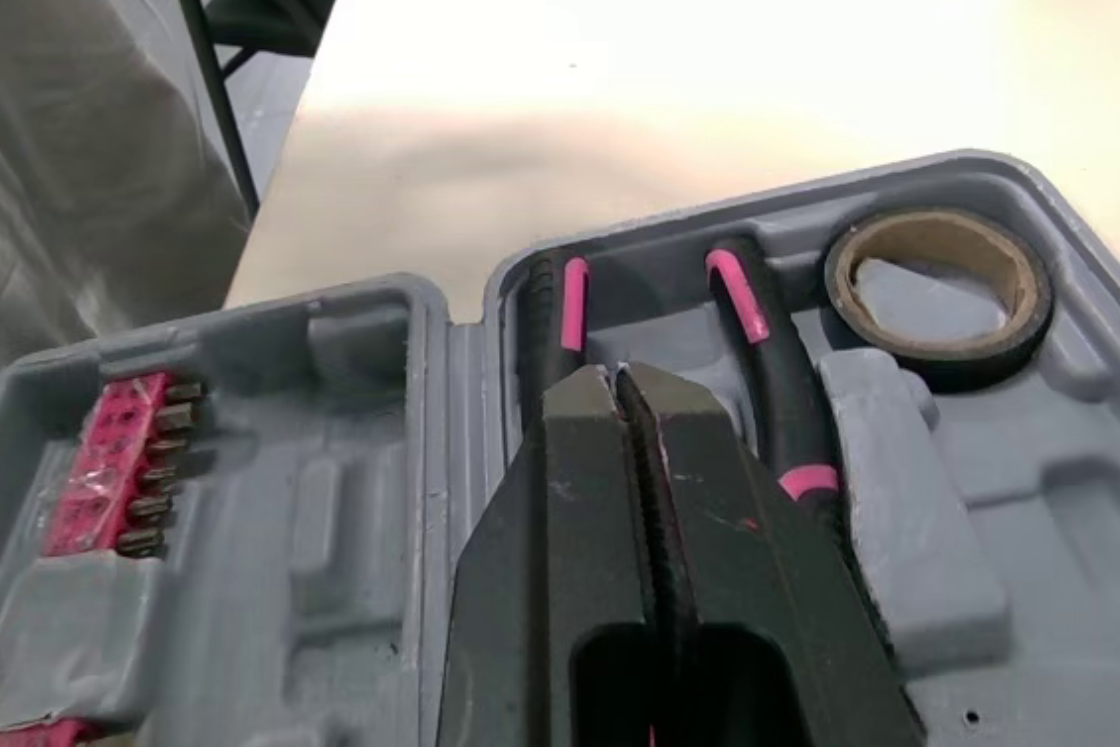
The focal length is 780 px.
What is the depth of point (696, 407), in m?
0.078
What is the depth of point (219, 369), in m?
0.189
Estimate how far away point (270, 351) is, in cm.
18.5
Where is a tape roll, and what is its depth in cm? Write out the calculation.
Position in the image: (934, 236)
Opposite edges: (853, 227), (1031, 352)
Span in pixels = √((1031 − 853)² + (352 − 227)²) = 218 px
Physical span ≈ 4.3 cm
Depth = focal length × physical span ÷ span in pixels = 780 × 4.3 ÷ 218 = 15.4 cm
